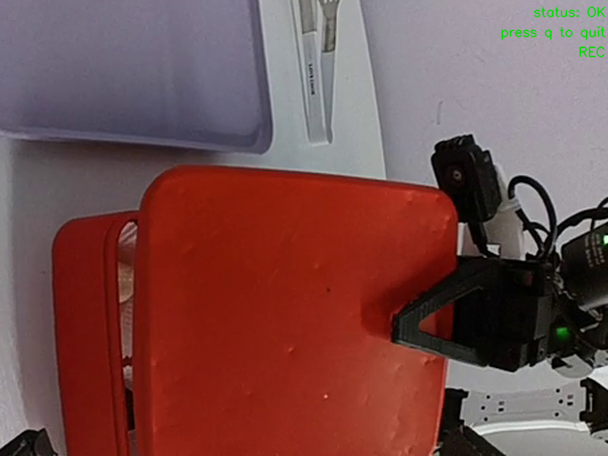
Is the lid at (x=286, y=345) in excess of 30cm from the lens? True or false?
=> False
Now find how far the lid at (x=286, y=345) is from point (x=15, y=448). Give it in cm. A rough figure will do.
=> 15cm
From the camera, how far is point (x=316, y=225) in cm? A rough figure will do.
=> 23cm
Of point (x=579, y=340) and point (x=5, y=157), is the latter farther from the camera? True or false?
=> False
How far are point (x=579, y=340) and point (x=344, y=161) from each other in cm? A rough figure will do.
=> 41cm
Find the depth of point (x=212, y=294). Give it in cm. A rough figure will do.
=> 20cm
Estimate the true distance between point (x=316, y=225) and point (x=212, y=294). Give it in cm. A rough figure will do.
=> 6cm
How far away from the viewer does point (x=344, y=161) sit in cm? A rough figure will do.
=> 64cm
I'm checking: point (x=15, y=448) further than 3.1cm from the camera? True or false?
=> True
